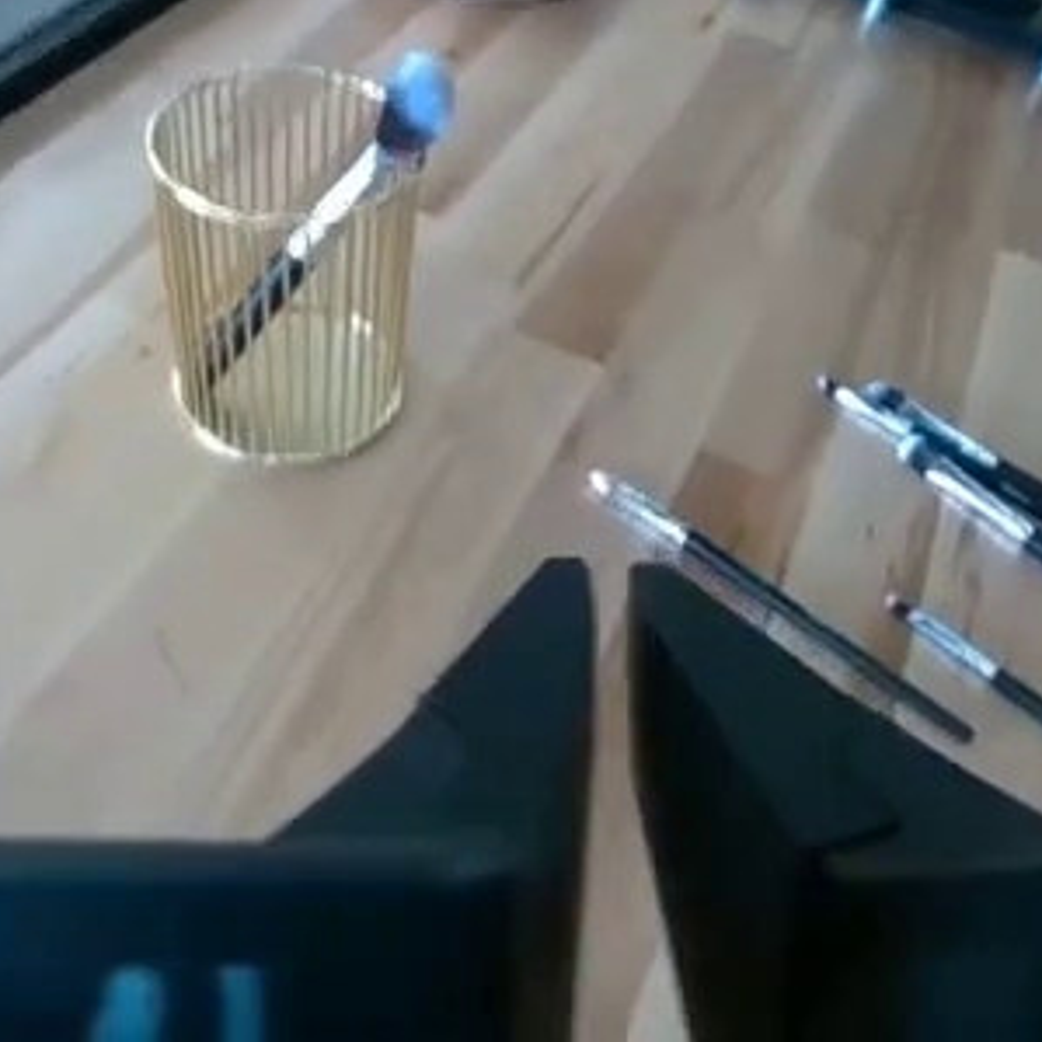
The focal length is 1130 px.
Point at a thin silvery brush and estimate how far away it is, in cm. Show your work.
Location: (419, 88)
Endpoints: (222, 379), (444, 66)
Apparent size = sqrt((444 - 222)^2 + (379 - 66)^2) = 384 px
True size: about 11.6 cm
Distance = focal length * true size / apparent size = 1130 * 11.6 / 384 = 34.1 cm
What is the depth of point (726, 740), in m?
0.07
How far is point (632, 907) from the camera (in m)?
0.29
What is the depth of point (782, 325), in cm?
45.9
